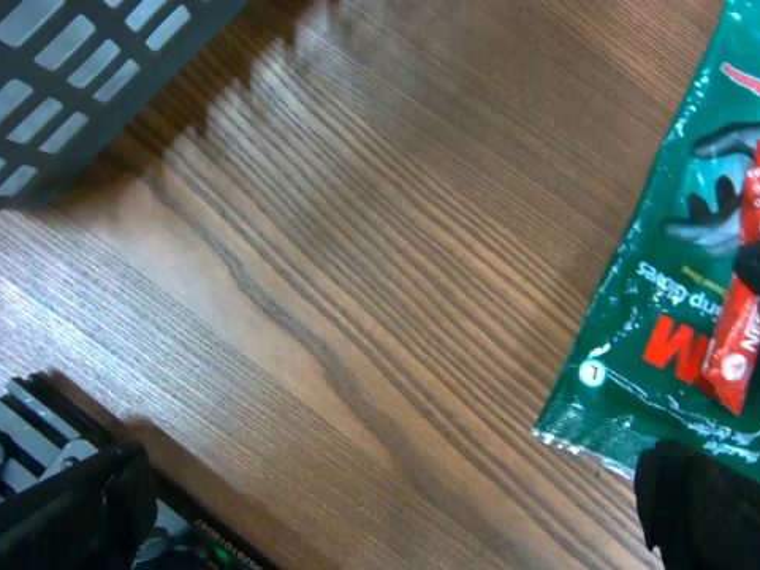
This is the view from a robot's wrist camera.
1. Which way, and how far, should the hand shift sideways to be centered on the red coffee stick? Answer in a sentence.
My estimate is 18.2 centimeters right.
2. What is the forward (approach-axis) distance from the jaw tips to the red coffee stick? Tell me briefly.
16.6 centimeters in the pointing direction.
